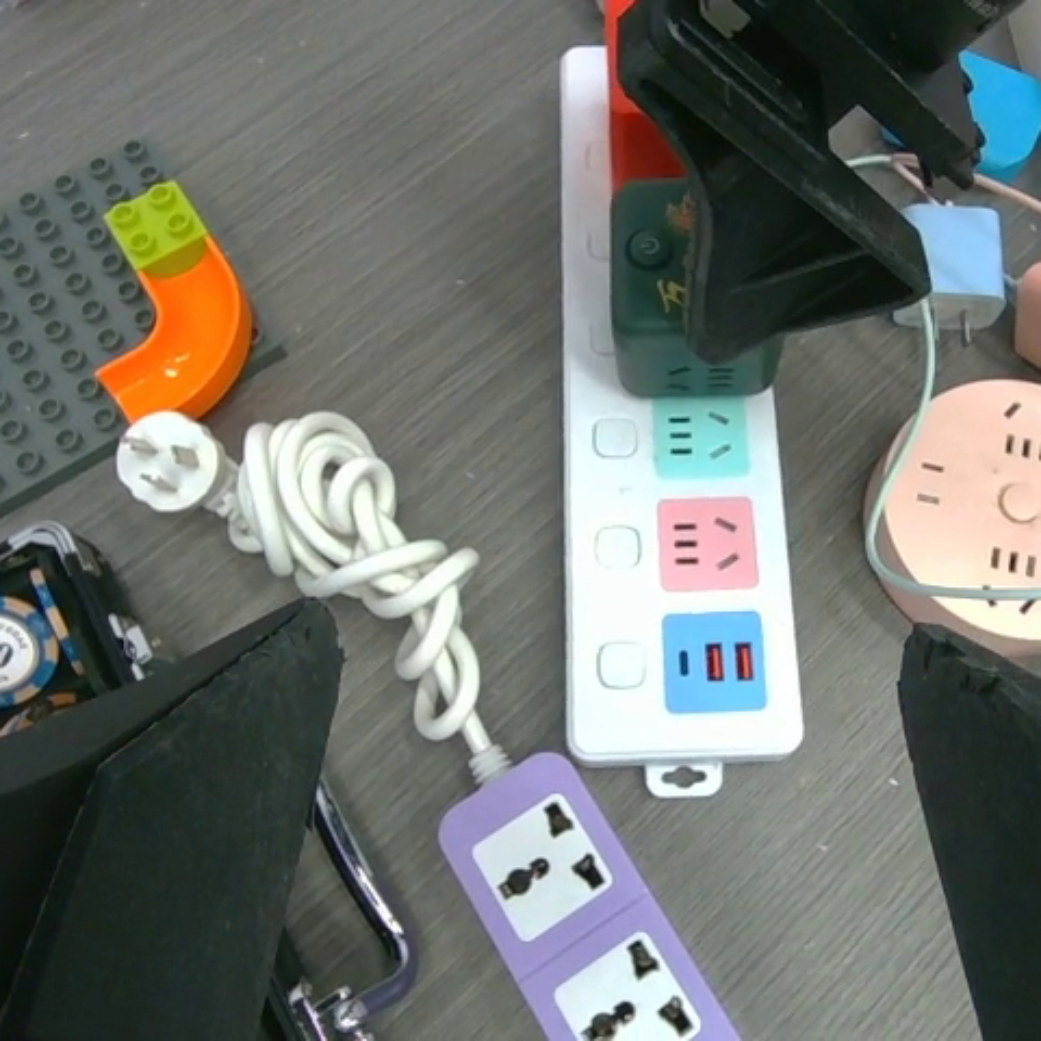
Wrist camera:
<question>Suppose a detector swapped the horizontal pixel positions of the purple power strip at (617, 916) and the white plug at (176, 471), with x growing rightward. Would the x-value it gives the white plug be too small or too large?
[1] too small
[2] too large</question>
<answer>2</answer>
<question>Which way, rightward or leftward in the camera's view, must the white plug be slid to knock into the long white power strip at (675, 515)?
[1] leftward
[2] rightward</question>
<answer>2</answer>
